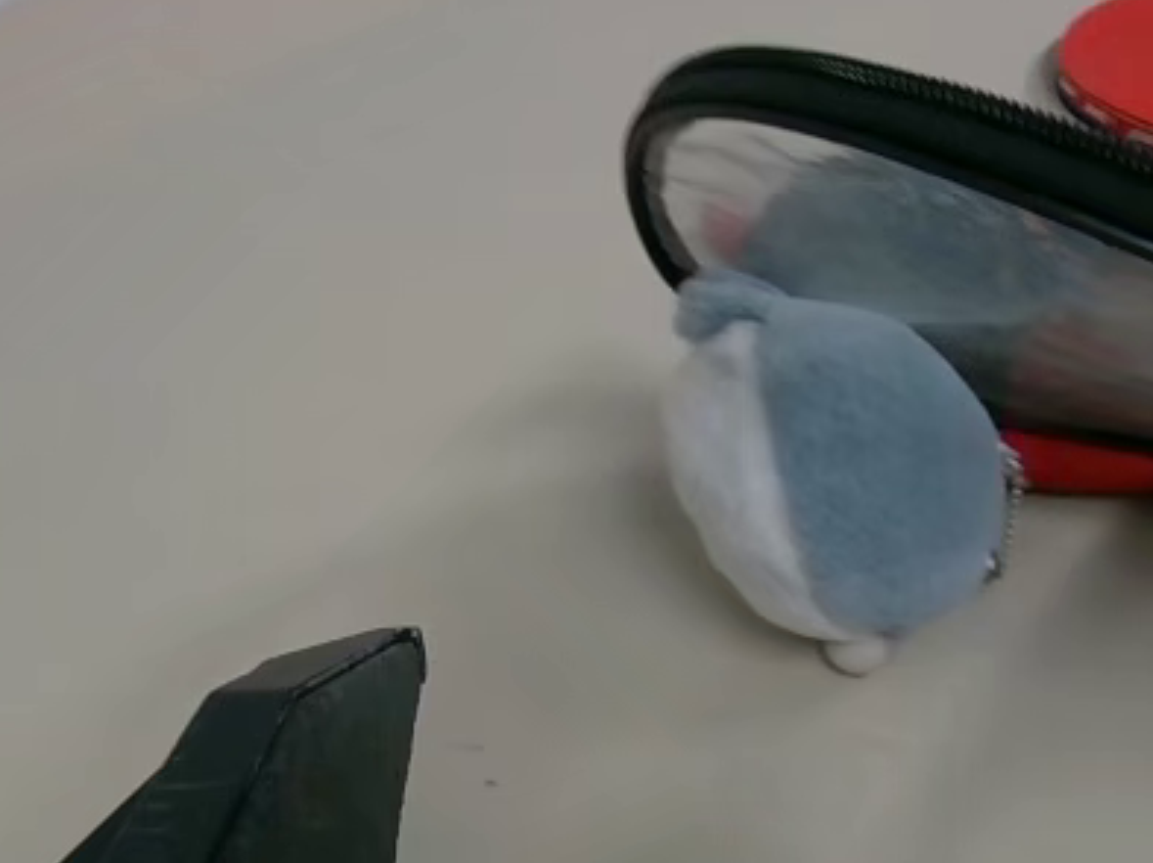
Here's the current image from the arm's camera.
Planning a pinch grasp on the grey-and-white plush toy at (x=828, y=471): how wide is it? In centimetres, please.
=> 7.9
Work out how far the grey-and-white plush toy at (x=828, y=471) is from the camera's viewpoint. In centimetres, please.
=> 21.0
